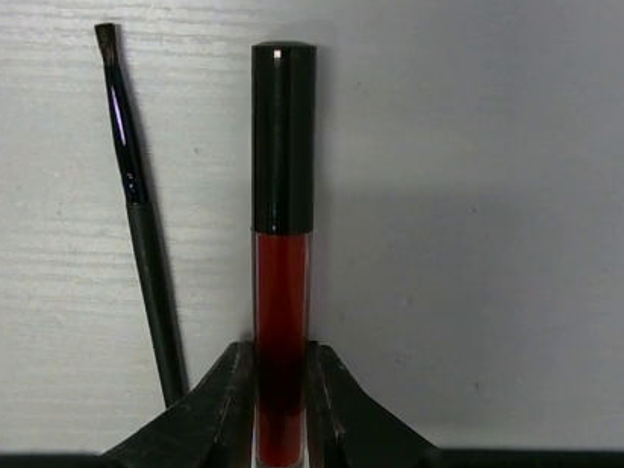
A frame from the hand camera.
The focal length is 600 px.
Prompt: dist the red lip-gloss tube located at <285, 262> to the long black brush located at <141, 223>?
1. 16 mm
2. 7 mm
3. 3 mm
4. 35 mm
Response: 4

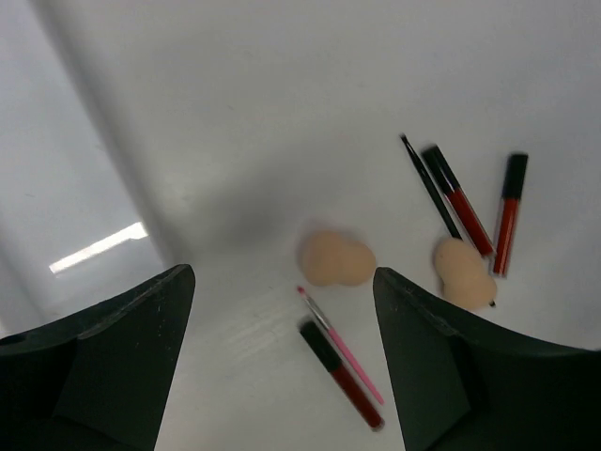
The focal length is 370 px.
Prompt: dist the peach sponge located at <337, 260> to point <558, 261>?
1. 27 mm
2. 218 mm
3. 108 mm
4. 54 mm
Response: 2

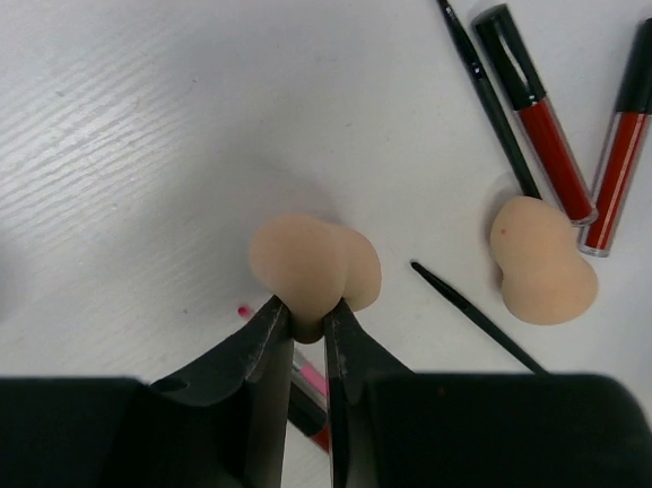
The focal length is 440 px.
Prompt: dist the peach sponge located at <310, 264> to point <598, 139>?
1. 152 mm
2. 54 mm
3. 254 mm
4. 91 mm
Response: 1

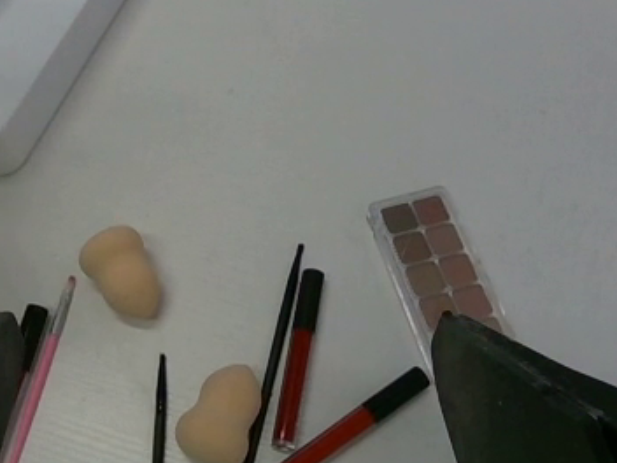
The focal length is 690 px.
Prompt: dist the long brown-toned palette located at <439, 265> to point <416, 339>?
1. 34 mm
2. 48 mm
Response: 2

